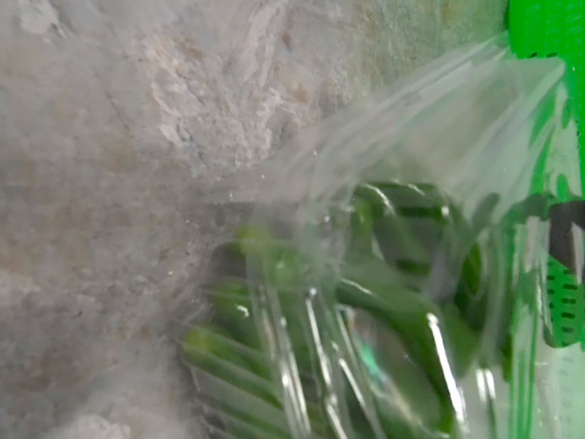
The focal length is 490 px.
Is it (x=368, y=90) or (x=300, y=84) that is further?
(x=368, y=90)

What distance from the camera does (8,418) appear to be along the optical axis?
96 millimetres

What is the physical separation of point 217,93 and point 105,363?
70mm

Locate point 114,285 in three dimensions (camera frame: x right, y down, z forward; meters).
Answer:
(-0.041, 0.014, 0.112)

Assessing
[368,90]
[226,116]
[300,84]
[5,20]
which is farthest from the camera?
[368,90]

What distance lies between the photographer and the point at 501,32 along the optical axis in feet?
1.040

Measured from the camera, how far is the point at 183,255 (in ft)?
0.415

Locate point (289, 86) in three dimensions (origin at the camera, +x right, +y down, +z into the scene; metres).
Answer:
(-0.001, -0.041, 0.157)

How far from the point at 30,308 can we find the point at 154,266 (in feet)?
0.096

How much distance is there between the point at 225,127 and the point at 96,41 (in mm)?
41

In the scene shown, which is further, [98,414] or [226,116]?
[226,116]

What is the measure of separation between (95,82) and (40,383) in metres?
0.061

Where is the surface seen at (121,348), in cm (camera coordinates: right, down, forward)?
(-4.0, 2.8, 11.4)

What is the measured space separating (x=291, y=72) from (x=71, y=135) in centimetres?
7.8

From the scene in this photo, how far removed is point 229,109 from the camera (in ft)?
0.451

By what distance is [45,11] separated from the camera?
3.85 inches

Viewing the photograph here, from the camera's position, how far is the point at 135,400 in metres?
0.117

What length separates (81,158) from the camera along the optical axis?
10.5 cm

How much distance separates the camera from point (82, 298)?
10.6 cm

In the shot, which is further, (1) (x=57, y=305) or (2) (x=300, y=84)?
(2) (x=300, y=84)

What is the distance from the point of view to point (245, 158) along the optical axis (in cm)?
14.3

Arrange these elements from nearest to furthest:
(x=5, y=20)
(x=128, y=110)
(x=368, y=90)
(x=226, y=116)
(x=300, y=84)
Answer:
1. (x=5, y=20)
2. (x=128, y=110)
3. (x=226, y=116)
4. (x=300, y=84)
5. (x=368, y=90)
